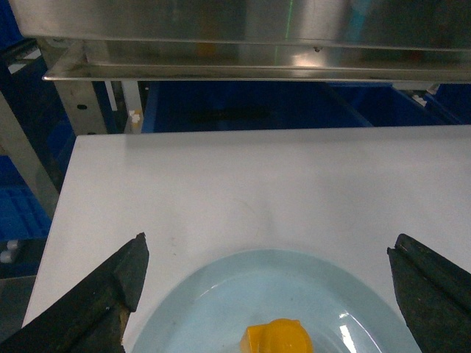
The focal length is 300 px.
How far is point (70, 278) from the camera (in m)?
0.207
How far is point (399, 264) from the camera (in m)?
0.095
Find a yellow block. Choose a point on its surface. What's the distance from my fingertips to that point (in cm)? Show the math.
Where the fingertips would meet: pixel (266, 250), depth ≈ 10.0 cm
Yellow block: pixel (278, 337), depth ≈ 14.1 cm
Forward = object depth − fingertip depth = 14.1 − 10.0 = 4.1 cm
Right of the fingertips ≈ 0.9 cm
Down from the fingertips ≈ 5.1 cm
Distance = √(forward² + right² + down²) = √(4.1² + 0.9² + 5.1²) = 6.6 cm
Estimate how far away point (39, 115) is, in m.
0.425
